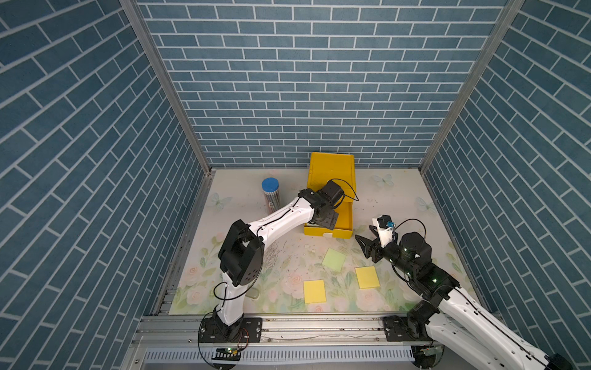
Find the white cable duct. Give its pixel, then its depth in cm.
(150, 354), 71.1 cm
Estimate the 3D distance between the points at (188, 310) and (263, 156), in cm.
75.5
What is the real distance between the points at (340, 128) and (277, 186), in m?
0.431
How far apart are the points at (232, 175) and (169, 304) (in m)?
0.635
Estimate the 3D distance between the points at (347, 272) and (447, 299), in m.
0.401
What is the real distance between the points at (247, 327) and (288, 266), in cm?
24.6
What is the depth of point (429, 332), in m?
0.629
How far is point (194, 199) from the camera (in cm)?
115.0
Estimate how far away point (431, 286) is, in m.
0.547
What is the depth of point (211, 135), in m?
1.105
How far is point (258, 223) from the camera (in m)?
0.528
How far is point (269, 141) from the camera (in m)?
1.144
